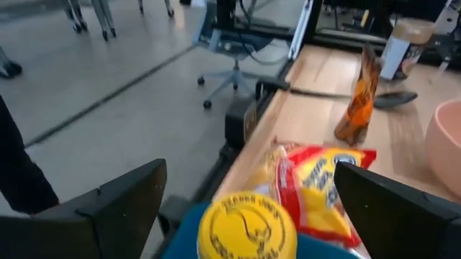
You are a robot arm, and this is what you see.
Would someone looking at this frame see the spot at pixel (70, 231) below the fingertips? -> Yes
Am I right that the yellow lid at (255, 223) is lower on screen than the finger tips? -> Yes
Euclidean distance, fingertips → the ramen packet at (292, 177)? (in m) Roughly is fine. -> 0.10
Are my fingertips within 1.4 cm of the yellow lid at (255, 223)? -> No
